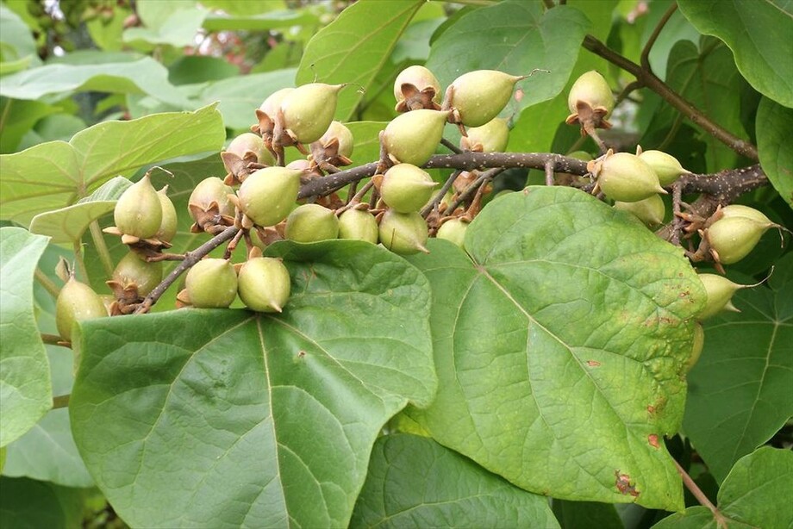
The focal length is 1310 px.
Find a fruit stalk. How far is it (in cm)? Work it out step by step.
Location: (184, 267)
Edge pixels: (134, 312), (233, 226)
Apparent size = sqrt((233 - 134)**2 + (312 - 226)**2) = 131 px
True size ~ 7.2 cm
Depth = focal length * true size / apparent size = 1310 * 7.2 / 131 = 72.0 cm
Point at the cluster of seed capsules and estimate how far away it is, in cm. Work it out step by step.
Location: (394, 189)
Edge pixels: (68, 283), (777, 226)
Apparent size = sqrt((777 - 68)**2 + (283 - 226)**2) = 711 px
True size ~ 40.6 cm
Depth = focal length * true size / apparent size = 1310 * 40.6 / 711 = 74.8 cm
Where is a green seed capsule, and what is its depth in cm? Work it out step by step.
Location: (139, 210)
Edge pixels: (135, 236), (145, 175)
Apparent size = sqrt((145 - 135)**2 + (236 - 175)**2) = 62 px
True size ~ 3.4 cm
Depth = focal length * true size / apparent size = 1310 * 3.4 / 62 = 71.8 cm
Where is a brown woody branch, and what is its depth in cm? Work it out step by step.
Location: (471, 161)
Edge pixels: (144, 299), (756, 165)
Apparent size = sqrt((756 - 144)**2 + (299 - 165)**2) = 626 px
True size ~ 38.2 cm
Depth = focal length * true size / apparent size = 1310 * 38.2 / 626 = 79.9 cm
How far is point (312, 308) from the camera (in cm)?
74.1
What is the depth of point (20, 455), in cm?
114.9
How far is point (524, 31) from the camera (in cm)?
96.1
